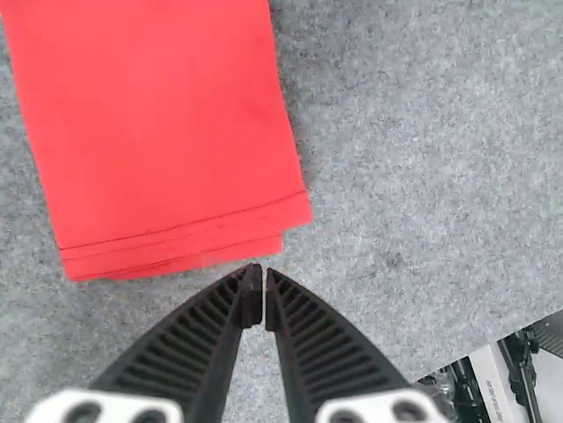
**Estimate the camera's range to the red shirt at (150, 115).
[a] 0.023 m
[b] 0.230 m
[c] 0.049 m
[d] 0.107 m**
[b] 0.230 m

**Along the viewing direction, how far away is the spot at pixel (76, 187)?
[a] 0.521 m
[b] 0.152 m
[c] 0.230 m
[d] 0.346 m**
[c] 0.230 m

**how far is the spot at pixel (113, 404) from the red shirt at (150, 115) in real life
[a] 0.189 m
[b] 0.121 m**
[a] 0.189 m

**Find the depth of the spot at pixel (113, 404).
[a] 0.107 m
[b] 0.071 m**
[b] 0.071 m

**Estimate how far from the lens the spot at pixel (319, 81) is.
[a] 0.092 m
[b] 0.158 m
[c] 0.272 m
[d] 0.053 m**
[c] 0.272 m

**Camera distance of the spot at pixel (201, 165)?
[a] 0.110 m
[b] 0.236 m
[c] 0.509 m**
[b] 0.236 m

**In this picture, how far from the camera is the spot at pixel (256, 244)?
[a] 0.365 m
[b] 0.170 m
[c] 0.249 m**
[c] 0.249 m

**How far off is the spot at pixel (61, 261) from whoever took this picture?
[a] 0.450 m
[b] 0.798 m
[c] 0.254 m
[d] 1.413 m**
[c] 0.254 m

